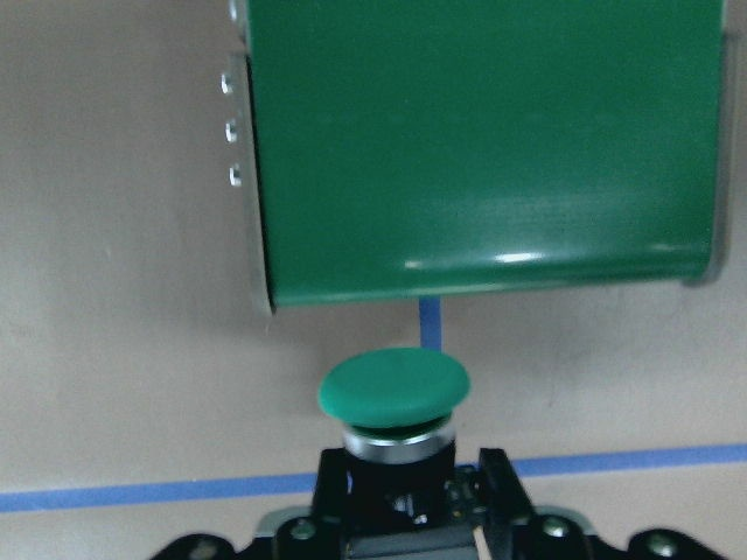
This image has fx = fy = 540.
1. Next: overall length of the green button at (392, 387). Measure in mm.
Approximately 42mm
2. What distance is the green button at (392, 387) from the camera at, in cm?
Approximately 15.1cm
